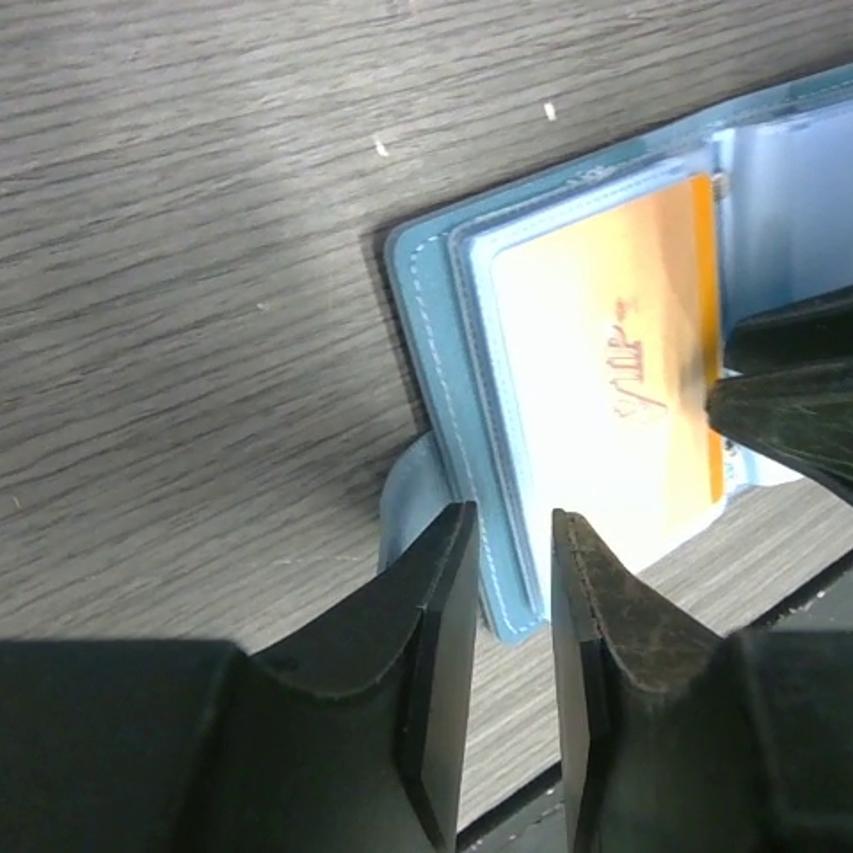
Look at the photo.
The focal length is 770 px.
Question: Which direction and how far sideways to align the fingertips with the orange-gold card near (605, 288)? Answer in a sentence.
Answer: For the fingers to line up with the orange-gold card near (605, 288), the hand should shift 0.8 inches to the right.

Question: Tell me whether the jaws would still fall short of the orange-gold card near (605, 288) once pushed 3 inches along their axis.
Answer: no

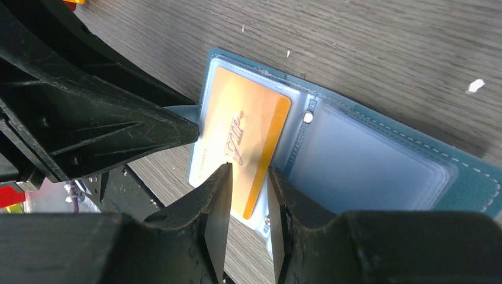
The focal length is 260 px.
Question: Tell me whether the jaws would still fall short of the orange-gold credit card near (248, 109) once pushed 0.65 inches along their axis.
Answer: yes

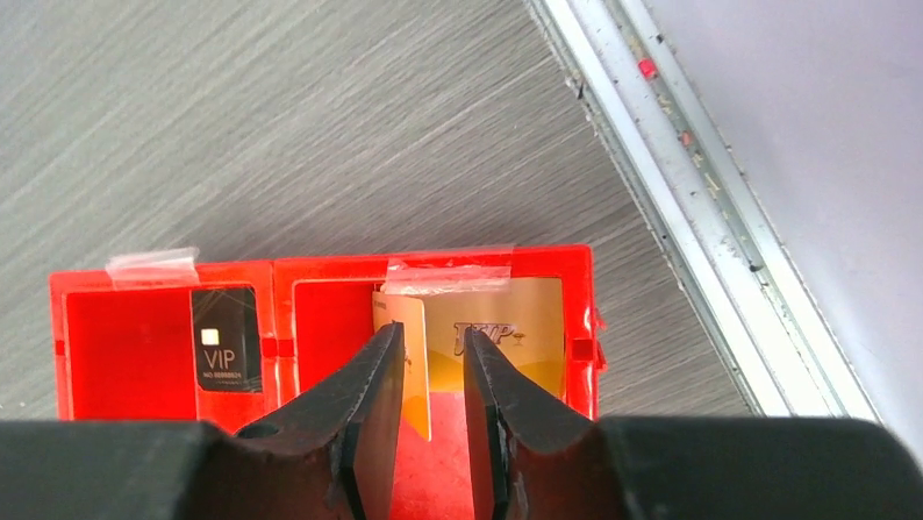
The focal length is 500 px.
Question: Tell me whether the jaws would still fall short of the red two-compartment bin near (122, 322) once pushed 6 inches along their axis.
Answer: no

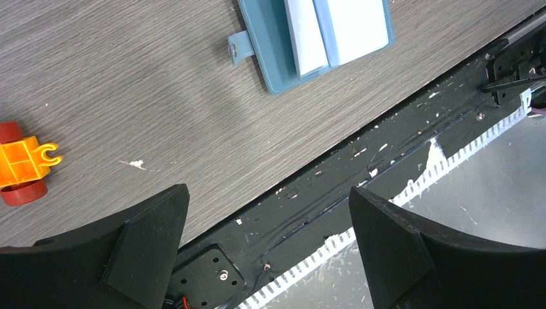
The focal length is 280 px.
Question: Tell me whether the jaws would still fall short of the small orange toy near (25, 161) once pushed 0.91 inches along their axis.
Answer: yes

